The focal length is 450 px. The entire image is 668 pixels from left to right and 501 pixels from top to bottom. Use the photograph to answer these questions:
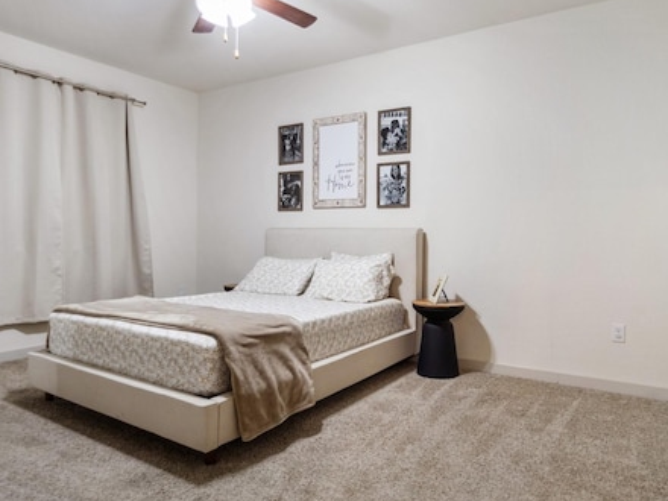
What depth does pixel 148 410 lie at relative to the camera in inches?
84.0

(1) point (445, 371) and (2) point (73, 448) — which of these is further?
(1) point (445, 371)

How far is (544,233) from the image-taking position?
10.1 ft

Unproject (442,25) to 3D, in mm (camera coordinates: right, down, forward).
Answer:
(803, -1645, 3288)

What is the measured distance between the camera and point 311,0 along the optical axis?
9.91 feet

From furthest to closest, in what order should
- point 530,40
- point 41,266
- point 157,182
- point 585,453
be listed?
point 157,182 → point 41,266 → point 530,40 → point 585,453

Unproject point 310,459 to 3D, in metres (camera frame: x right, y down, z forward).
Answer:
(-0.10, 0.94, 2.01)

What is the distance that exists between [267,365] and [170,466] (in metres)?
0.59

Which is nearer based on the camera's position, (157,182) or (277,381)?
(277,381)

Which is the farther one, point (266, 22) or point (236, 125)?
point (236, 125)

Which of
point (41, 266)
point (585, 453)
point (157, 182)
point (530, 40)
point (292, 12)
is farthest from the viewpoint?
point (157, 182)

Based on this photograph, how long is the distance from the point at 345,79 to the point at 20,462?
3480 millimetres

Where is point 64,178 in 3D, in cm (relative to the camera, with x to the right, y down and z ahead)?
(-226, -61, 400)

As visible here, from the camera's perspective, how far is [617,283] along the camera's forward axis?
9.24 ft

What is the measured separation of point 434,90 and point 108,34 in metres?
2.56

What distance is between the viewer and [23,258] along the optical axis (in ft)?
12.3

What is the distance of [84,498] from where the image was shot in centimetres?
175

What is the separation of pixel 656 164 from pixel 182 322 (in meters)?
2.93

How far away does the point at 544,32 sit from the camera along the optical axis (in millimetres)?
3083

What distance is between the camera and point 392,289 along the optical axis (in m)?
3.64

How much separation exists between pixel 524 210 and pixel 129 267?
3.55m

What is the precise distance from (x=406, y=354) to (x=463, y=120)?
185 cm

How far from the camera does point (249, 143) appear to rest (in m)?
4.71
